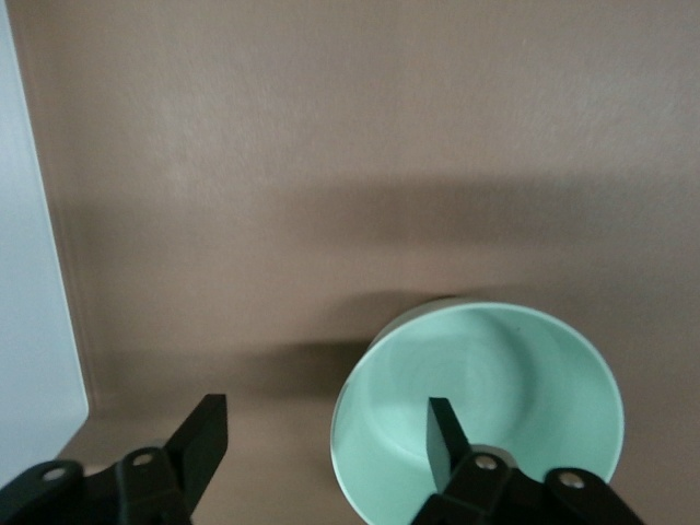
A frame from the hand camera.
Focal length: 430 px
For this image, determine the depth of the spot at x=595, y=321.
0.209 m.

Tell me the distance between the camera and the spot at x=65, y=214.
0.195 m.

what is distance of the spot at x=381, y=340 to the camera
0.187 m.

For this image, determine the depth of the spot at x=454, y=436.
0.125 m.

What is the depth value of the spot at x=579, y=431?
0.193 m.

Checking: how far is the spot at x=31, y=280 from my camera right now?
0.194 m.

